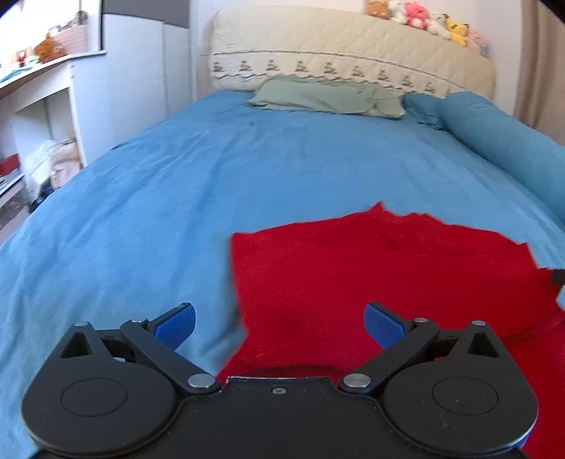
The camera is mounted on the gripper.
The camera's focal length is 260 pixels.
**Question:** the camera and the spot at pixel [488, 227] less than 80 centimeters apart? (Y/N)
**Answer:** Y

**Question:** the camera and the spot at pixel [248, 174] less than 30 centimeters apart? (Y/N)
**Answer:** N

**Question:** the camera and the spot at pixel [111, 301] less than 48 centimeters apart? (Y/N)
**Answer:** Y

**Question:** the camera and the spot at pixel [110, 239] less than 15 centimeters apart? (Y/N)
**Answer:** N

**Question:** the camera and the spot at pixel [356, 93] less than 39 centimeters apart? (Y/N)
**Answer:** N

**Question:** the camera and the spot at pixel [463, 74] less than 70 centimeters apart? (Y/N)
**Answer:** N

